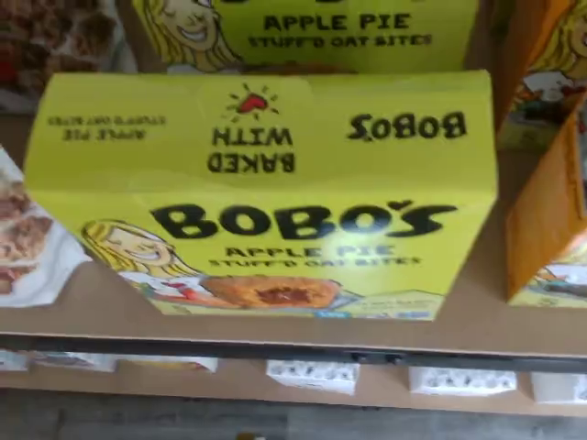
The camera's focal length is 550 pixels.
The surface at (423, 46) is 8.2 centimetres above the shelf.
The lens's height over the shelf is 31.2 centimetres.
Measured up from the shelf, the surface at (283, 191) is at 14.8 centimetres.
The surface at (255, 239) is 11.8 centimetres above the shelf.
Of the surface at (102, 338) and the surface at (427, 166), the surface at (102, 338) is lower.
